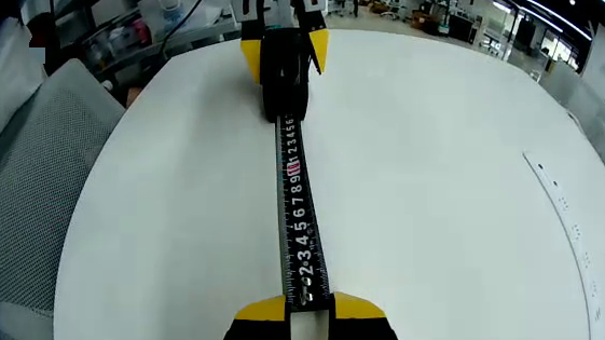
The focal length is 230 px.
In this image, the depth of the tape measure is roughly 12 cm.
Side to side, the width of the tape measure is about 2 cm.
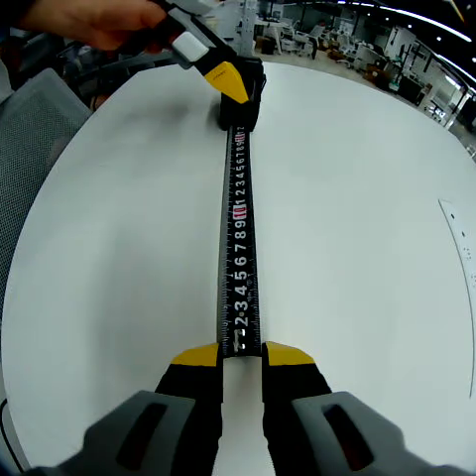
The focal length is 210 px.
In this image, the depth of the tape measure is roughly 12 cm.
